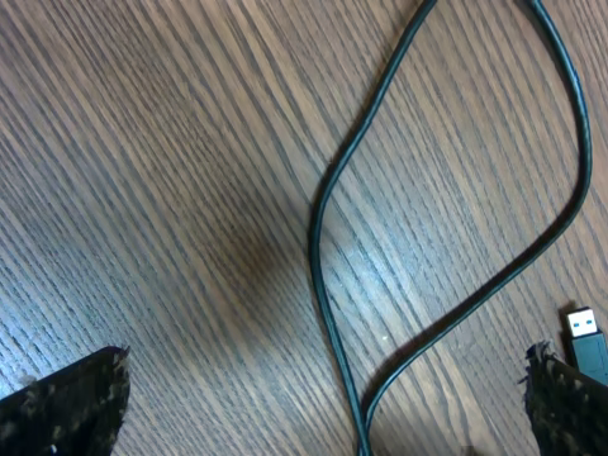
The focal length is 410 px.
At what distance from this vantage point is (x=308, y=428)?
178 millimetres

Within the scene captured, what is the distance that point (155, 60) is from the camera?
6.00 inches

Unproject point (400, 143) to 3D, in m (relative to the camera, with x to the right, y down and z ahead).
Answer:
(0.042, -0.036, 0.174)

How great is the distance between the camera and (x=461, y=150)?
0.180 meters

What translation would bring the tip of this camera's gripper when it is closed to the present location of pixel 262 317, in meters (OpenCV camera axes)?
(-0.022, 0.002, 0.074)

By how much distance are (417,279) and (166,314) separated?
0.106m

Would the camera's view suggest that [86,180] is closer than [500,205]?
Yes

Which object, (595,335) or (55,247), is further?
(595,335)

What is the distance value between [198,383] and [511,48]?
0.650ft

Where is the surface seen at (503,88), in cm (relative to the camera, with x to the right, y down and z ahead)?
(9.1, -6.4, 18.1)

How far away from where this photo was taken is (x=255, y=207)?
164mm

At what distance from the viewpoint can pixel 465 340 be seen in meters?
0.189

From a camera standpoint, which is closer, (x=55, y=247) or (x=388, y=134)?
(x=55, y=247)

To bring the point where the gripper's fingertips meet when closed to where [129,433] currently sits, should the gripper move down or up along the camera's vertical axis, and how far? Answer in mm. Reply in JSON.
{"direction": "down", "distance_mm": 46}

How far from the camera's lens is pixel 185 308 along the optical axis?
6.41 inches

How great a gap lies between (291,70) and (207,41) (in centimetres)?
3.3

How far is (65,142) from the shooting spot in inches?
5.89

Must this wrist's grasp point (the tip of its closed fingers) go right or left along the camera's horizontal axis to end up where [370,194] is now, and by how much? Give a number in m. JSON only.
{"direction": "right", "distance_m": 0.023}

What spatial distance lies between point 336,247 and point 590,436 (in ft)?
0.372

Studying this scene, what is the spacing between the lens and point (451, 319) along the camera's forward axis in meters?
0.187

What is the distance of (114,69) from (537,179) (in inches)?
7.33

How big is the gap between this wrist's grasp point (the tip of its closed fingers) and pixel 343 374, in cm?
8.8

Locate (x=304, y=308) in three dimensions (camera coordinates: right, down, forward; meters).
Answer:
(0.001, 0.033, 0.172)

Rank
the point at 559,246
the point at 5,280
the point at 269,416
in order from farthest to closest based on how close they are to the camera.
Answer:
the point at 559,246, the point at 269,416, the point at 5,280

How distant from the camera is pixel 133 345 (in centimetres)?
16.0

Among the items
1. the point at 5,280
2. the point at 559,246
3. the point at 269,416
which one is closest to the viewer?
the point at 5,280

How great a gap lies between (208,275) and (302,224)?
0.042 metres
